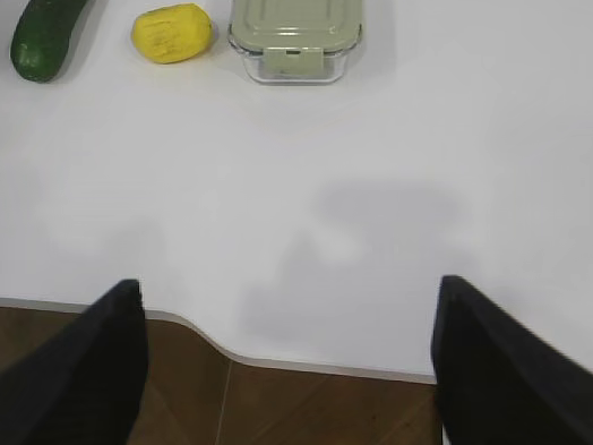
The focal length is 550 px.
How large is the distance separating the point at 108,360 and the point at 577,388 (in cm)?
7.3

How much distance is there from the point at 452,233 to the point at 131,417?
12.42 inches

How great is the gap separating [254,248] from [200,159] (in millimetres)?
93

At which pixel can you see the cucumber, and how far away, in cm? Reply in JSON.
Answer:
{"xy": [56, 15], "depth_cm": 48.3}

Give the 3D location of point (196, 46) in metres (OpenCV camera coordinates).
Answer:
(-0.087, -0.152, 0.477)

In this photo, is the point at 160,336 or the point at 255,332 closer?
the point at 255,332

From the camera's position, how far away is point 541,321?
358 millimetres

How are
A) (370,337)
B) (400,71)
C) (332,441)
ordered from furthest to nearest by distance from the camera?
(332,441) → (400,71) → (370,337)

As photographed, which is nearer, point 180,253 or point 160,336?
point 180,253

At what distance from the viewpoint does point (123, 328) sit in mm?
103

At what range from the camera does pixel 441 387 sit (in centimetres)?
11.4

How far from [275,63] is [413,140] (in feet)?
0.409

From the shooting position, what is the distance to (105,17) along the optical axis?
1.742 feet

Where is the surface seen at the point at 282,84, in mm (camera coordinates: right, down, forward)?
(-12, -119, 473)

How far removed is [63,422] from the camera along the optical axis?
80 mm

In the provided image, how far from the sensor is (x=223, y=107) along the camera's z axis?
46.4 centimetres

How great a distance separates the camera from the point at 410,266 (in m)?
0.380

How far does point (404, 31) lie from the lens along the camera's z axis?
503 mm
